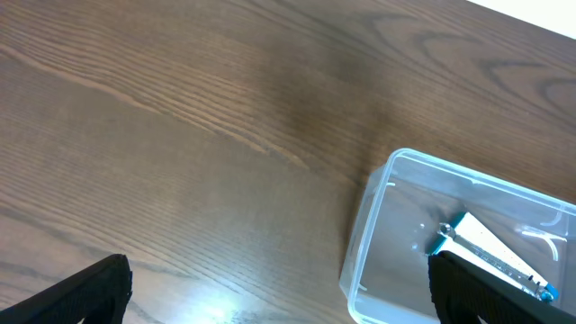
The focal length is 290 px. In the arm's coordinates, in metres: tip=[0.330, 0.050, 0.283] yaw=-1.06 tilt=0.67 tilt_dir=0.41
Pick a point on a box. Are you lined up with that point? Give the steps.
Box: at (423, 188)
Spot straight below the gripper: (271, 234)
Gap right in the picture ≈ 0.208 m
Gap up in the picture ≈ 0.062 m
Picture right, in the arm's axes = (cos(yaw), sin(yaw)) = (cos(-1.06), sin(-1.06)) = (0.489, -0.872)
Picture up, in the arm's axes = (-sin(yaw), cos(yaw)) = (0.872, 0.489)
Move = gap right × picture right + gap up × picture up = 0.208 × (0.489, -0.872) + 0.062 × (0.872, 0.489) = (0.156, -0.151) m
Target = tip + move = (0.330, 0.050) + (0.156, -0.151) = (0.486, -0.101) m
Distance to move = √(0.156² + (-0.151)²) = 0.217 m
Lined up (within 0.02 m)? 0.217 ≥ 0.02, so no
